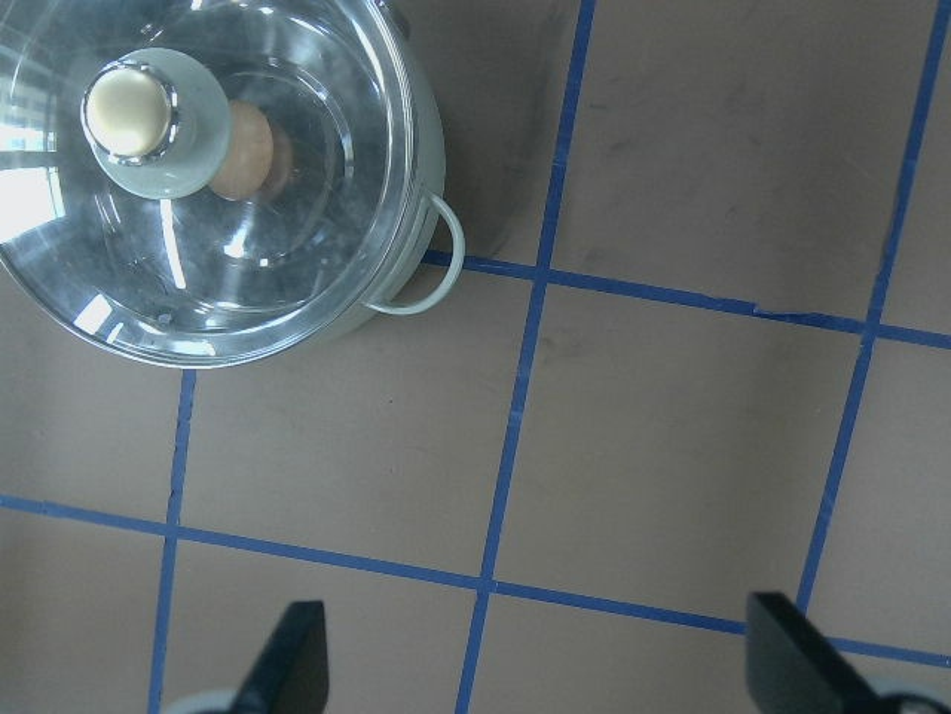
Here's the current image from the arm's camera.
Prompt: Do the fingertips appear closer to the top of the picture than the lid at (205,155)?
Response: no

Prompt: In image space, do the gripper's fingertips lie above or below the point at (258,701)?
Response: above

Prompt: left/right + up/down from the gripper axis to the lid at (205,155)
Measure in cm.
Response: 14.0cm left; 13.7cm up

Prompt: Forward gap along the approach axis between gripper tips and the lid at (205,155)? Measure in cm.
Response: 17.3cm

